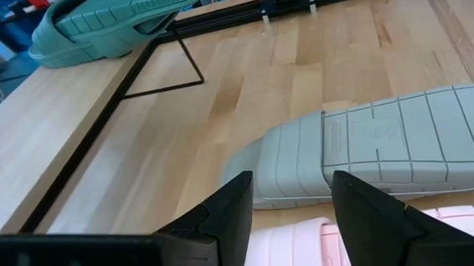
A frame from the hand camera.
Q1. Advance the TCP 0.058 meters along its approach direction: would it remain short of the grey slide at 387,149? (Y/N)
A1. Y

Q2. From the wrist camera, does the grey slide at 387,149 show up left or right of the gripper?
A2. right

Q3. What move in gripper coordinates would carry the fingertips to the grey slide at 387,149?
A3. right 0.105 meters, down 0.040 meters, forward 0.140 meters

